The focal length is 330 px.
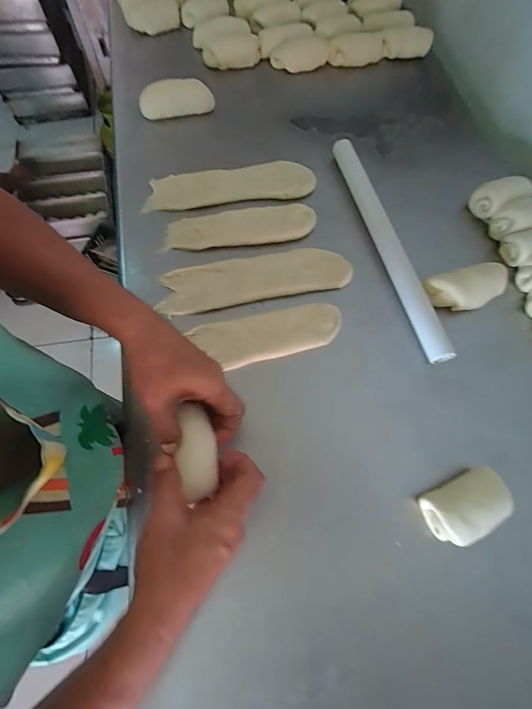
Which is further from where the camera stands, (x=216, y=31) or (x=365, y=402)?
(x=216, y=31)

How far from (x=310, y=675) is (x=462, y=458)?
0.967ft

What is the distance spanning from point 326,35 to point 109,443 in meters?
0.916

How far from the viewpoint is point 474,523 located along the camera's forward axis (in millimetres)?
335

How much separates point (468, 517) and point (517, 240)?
1.368 feet

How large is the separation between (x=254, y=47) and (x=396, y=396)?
30.05 inches

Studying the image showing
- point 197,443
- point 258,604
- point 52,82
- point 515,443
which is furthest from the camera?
point 52,82

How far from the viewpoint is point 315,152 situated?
1.982 ft

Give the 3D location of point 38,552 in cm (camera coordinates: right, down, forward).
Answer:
(-14.8, 12.9, 21.3)

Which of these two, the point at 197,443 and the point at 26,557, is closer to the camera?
the point at 26,557

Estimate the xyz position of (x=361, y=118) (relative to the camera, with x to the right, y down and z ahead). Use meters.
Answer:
(0.193, -0.478, 0.664)

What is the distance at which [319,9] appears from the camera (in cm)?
72.4

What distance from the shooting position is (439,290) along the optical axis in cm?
46.8

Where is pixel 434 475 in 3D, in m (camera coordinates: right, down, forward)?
(0.215, 0.155, 0.418)

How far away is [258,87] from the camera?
681 mm

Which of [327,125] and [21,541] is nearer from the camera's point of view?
[21,541]

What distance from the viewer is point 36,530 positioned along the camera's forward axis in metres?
0.223

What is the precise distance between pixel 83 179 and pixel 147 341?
177.0 cm

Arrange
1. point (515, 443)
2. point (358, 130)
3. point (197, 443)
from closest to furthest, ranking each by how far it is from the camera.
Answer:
point (197, 443) < point (515, 443) < point (358, 130)

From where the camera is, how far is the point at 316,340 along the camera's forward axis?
1.450 feet

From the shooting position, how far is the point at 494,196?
20.84 inches

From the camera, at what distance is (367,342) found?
0.463 m

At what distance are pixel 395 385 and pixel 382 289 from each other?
14.6cm
